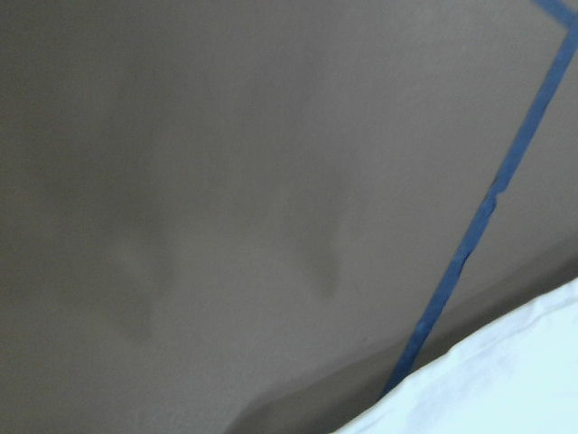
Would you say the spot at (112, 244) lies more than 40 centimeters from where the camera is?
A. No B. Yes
A
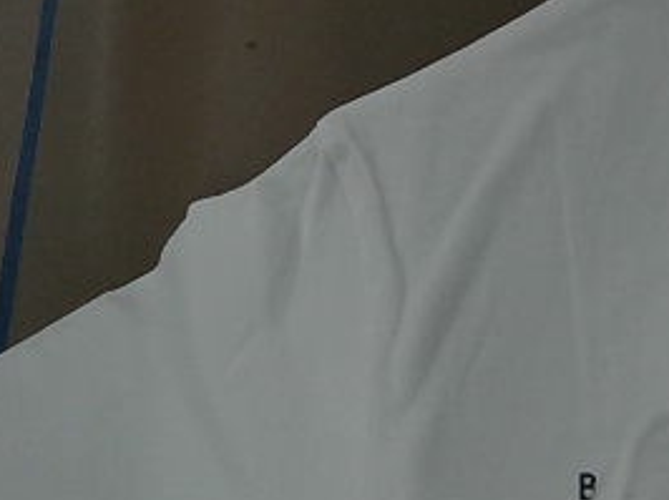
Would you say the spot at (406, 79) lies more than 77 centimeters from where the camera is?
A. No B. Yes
A
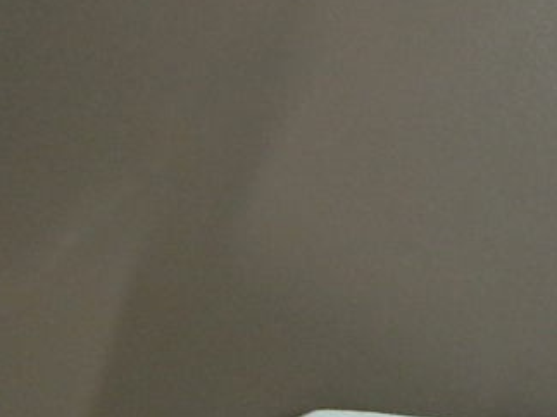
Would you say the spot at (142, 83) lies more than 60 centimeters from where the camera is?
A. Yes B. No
B
